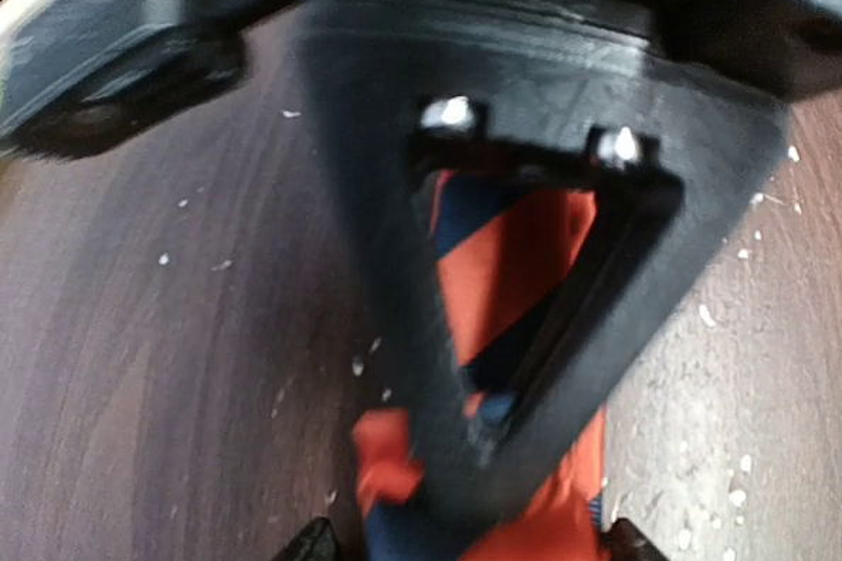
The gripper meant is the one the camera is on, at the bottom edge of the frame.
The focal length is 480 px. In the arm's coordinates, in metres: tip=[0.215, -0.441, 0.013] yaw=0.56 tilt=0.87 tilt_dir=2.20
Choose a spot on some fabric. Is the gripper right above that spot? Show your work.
Fabric: pixel (515, 554)
Where the gripper would land: (470, 546)
Error right in the picture ≈ 0.009 m
Error up in the picture ≈ 0.000 m
Picture right, in the arm's axes = (cos(yaw), sin(yaw)) = (cos(0.56), sin(0.56)) = (0.847, 0.531)
Picture up, in the arm's axes = (-sin(yaw), cos(yaw)) = (-0.531, 0.847)
Move = error right × picture right + error up × picture up = 0.009 × (0.847, 0.531) + 0.000 × (-0.531, 0.847) = (0.008, 0.005) m
Target = tip + move = (0.215, -0.441) + (0.008, 0.005) = (0.223, -0.436) m
Length of the move = √(0.008² + 0.005²) = 0.009 m
Lined up (within 0.02 m)? 0.009 < 0.02, so yes
